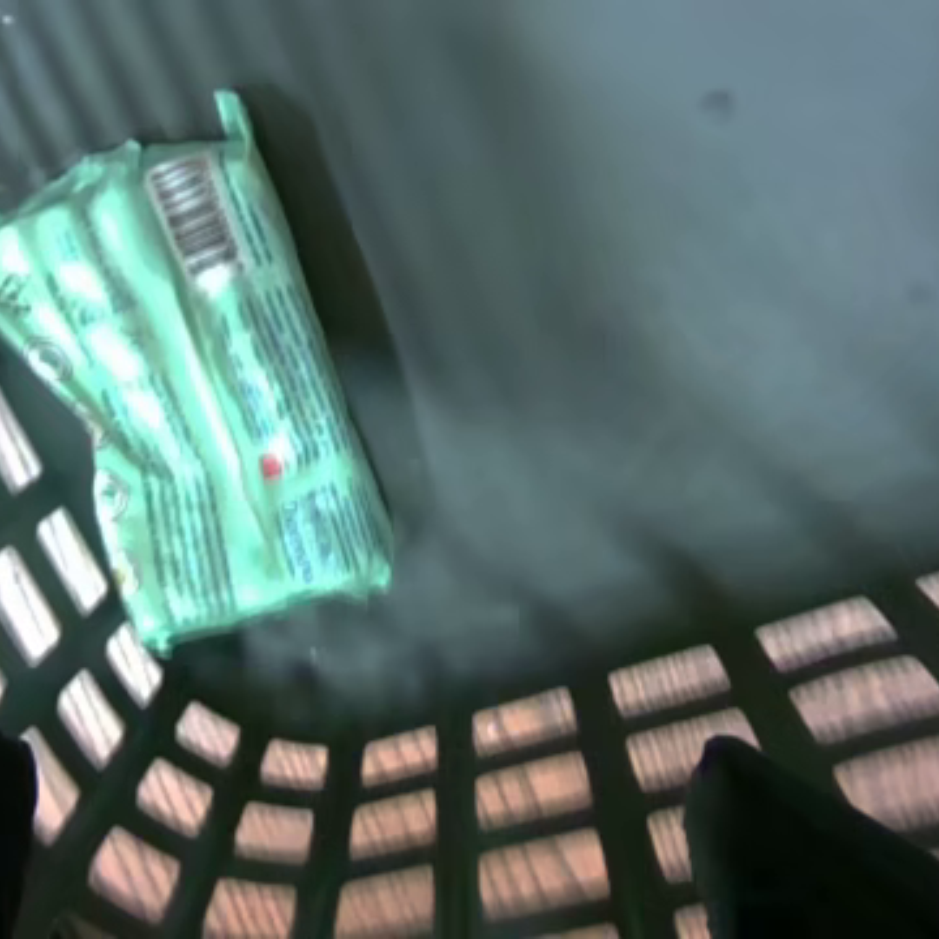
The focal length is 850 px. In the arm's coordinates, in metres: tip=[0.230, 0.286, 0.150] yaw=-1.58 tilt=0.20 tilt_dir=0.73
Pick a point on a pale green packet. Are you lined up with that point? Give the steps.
Pale green packet: at (134, 283)
Where the gripper would land: (420, 458)
Offset right in the image ~ -0.064 m
Offset up in the image ~ 0.043 m
Image right, in the arm's axes = (cos(yaw), sin(yaw)) = (cos(-1.58), sin(-1.58)) = (-0.009, -1.000)
Image up, in the arm's axes = (-sin(yaw), cos(yaw)) = (1.000, -0.009)
Move = offset right * image right + offset up * image up = -0.064 * (-0.009, -1.000) + 0.043 * (1.000, -0.009) = (0.044, 0.064) m
New position = tip + move = (0.230, 0.286) + (0.044, 0.064) = (0.274, 0.350) m
Length of the move = sqrt(0.044**2 + 0.064**2) = 0.078 m
Lined up (within 0.02 m)? 0.078 >= 0.02, so no
